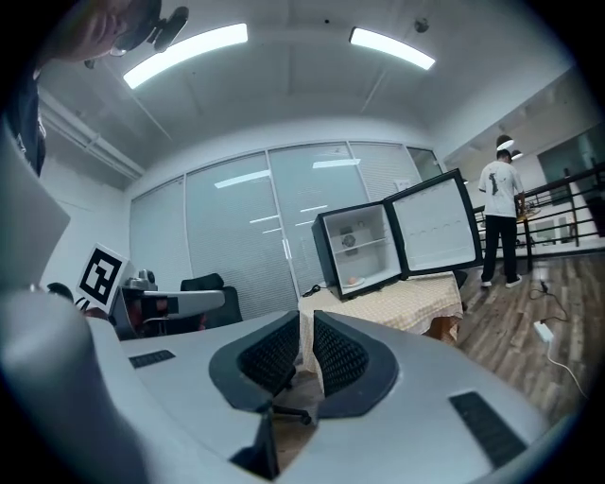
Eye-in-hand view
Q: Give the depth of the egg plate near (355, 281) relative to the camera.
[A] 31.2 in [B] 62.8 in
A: A
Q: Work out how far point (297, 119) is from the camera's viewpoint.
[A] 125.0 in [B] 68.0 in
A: B
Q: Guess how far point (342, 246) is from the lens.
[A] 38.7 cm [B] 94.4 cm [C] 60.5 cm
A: B
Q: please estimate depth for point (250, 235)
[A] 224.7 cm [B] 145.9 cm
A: B
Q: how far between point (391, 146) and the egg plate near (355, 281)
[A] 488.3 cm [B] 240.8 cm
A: B
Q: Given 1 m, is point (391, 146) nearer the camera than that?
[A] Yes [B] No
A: B
